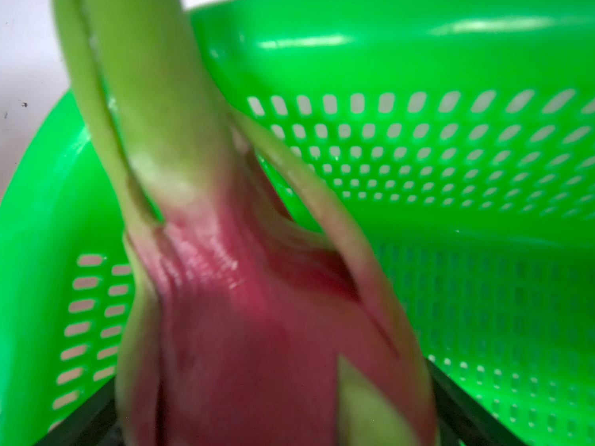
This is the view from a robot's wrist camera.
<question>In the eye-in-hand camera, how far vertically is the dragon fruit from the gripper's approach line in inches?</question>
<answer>Up 1.3 inches</answer>
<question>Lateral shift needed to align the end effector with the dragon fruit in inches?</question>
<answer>Left 0.7 inches</answer>
